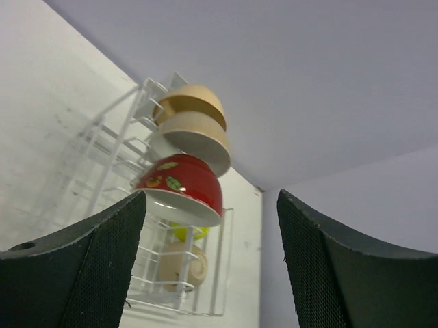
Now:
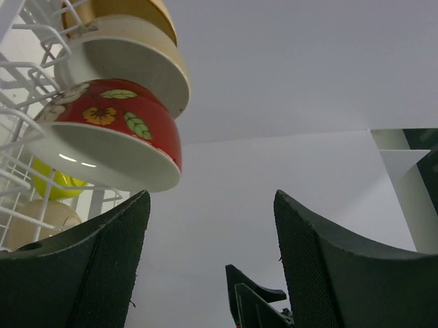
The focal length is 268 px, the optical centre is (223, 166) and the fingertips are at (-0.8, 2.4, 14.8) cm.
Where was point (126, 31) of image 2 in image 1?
[179, 124]
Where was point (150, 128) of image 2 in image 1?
[182, 183]
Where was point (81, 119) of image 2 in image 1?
[144, 185]
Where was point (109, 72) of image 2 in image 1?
[187, 147]
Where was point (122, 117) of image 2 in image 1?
[165, 180]
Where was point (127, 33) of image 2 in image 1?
[179, 126]
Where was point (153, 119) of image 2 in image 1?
[187, 177]
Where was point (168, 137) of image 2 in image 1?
[197, 186]
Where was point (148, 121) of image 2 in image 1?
[181, 179]
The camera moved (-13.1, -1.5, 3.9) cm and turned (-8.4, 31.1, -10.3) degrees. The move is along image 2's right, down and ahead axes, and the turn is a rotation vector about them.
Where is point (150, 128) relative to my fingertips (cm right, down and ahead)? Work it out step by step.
In image 1: (182, 183)
Lens distortion: small
With the camera's turn undone = (182, 183) rotated by (8.4, -31.1, 10.3) degrees = (0, 116)
Shift in x = 0 - 150 = -150 px
Pixels from centre = 0 - 223 = -223 px
Depth = (focal length * move right - pixels from centre * move ahead) / shift = (268 * (-13.1) - (-223) * 3.9) / (-150) = (-3510.8 - (-869.7)) / (-150) = -2641.1 / (-150) = 17.6 cm
Right of the camera = (x - centre x) * depth / focal length = (150 - 223) * 17.6 / 268 = -4.8 cm
Down from the camera = (y - centre y) * depth / focal length = (128 - 166) * 17.6 / 268 = -2.5 cm
From the fingertips = (right, down, depth) - fingertips = (-4.8, -2.5, 17.6) - (-0.8, 2.4, 14.8) = (-4.0, -4.9, 2.8) cm
Between the fingers? no
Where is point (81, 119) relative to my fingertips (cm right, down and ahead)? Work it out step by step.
In image 1: (144, 185)
Lens distortion: small
With the camera's turn undone = (144, 185) rotated by (8.4, -31.1, 10.3) degrees = (-69, 106)
Shift in x = -69 - 81 = -150 px
Pixels from centre = -69 - 223 = -292 px
Depth = (focal length * move right - pixels from centre * move ahead) / shift = (268 * (-13.1) - (-292) * 3.9) / (-150) = (-3510.8 - (-1138.8)) / (-150) = -2372 / (-150) = 15.8 cm
Right of the camera = (x - centre x) * depth / focal length = (81 - 223) * 15.8 / 268 = -8.4 cm
Down from the camera = (y - centre y) * depth / focal length = (119 - 166) * 15.8 / 268 = -2.8 cm
From the fingertips = (right, down, depth) - fingertips = (-8.4, -2.8, 15.8) - (-0.8, 2.4, 14.8) = (-7.6, -5.2, 1.0) cm
Between the fingers? no
